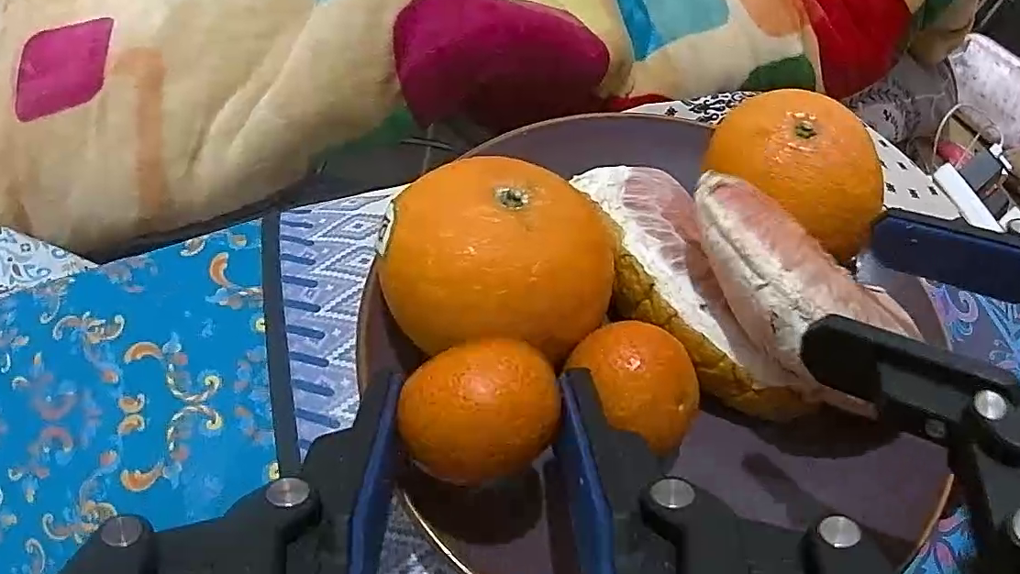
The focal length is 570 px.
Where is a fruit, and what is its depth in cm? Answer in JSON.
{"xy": [482, 407], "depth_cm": 9.7}
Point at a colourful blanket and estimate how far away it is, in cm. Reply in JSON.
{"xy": [151, 51], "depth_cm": 33.1}
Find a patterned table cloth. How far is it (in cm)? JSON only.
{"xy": [157, 387], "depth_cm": 15.5}
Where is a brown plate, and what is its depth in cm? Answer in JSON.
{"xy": [789, 474], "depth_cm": 13.4}
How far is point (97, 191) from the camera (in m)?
0.314
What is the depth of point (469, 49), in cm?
32.7
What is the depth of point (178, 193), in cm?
32.2
